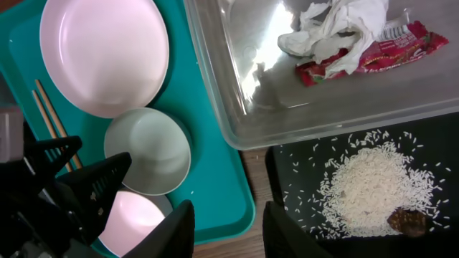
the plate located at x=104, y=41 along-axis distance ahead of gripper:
26.4 cm
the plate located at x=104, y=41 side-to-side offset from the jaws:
left by 17.1 cm
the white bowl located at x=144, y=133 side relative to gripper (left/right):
left
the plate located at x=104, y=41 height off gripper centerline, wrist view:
up by 4.7 cm
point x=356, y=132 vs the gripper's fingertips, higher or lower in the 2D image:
higher
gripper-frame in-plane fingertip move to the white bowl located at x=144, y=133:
left by 12.1 cm, down by 7.6 cm
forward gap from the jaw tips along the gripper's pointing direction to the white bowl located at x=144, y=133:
23.0 cm
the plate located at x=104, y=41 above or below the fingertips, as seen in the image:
above
